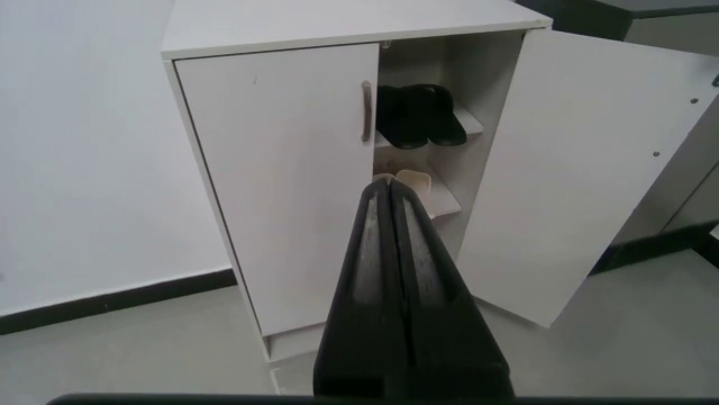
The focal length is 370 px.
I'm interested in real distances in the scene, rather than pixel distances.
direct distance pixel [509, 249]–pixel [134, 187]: 729 millimeters
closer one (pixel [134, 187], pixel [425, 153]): Pixel [134, 187]
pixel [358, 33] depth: 396 millimeters
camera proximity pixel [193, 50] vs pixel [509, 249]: Pixel [193, 50]
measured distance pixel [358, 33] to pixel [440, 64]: 387 millimeters
